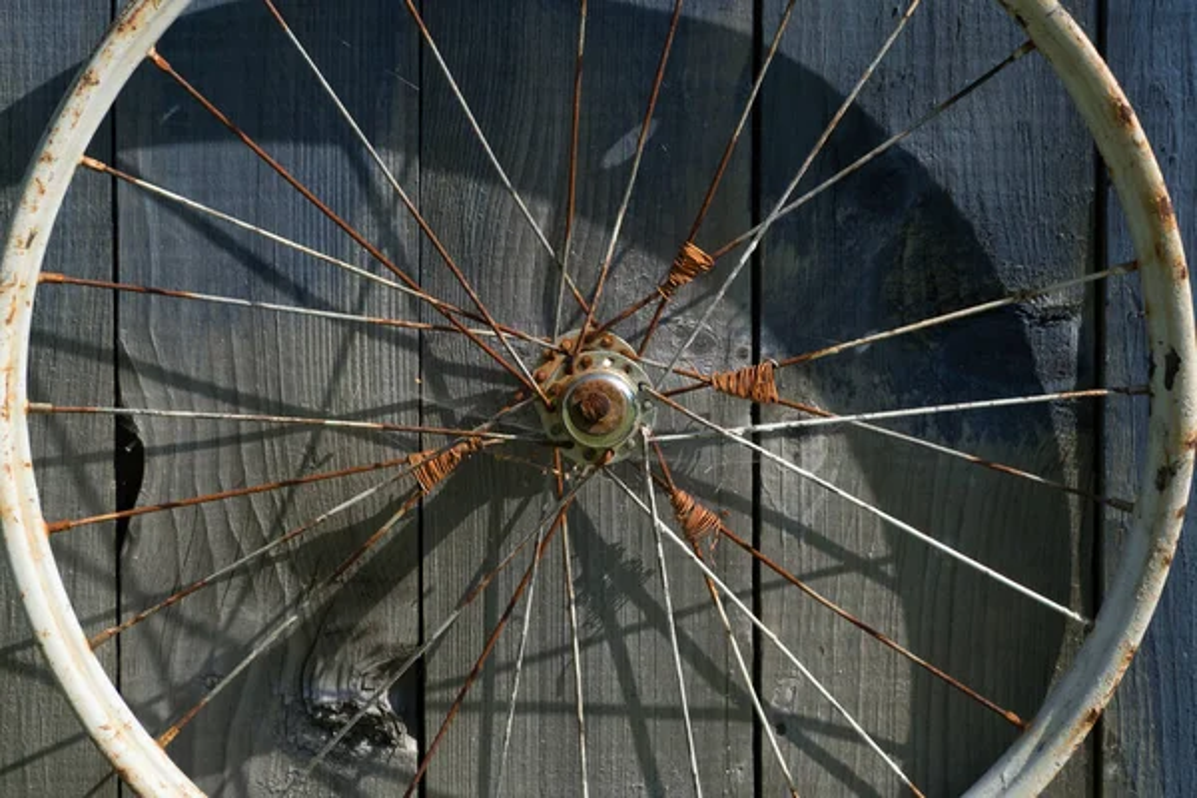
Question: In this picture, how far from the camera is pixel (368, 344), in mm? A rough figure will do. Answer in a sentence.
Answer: The distance between the camera and pixel (368, 344) comes out to 943 millimeters.

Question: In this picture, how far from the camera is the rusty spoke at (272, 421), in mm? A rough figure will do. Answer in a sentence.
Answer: The distance between the camera and the rusty spoke at (272, 421) comes out to 941 millimeters.

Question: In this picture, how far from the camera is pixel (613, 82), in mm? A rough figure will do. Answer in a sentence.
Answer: The distance between the camera and pixel (613, 82) comes out to 939 millimeters.

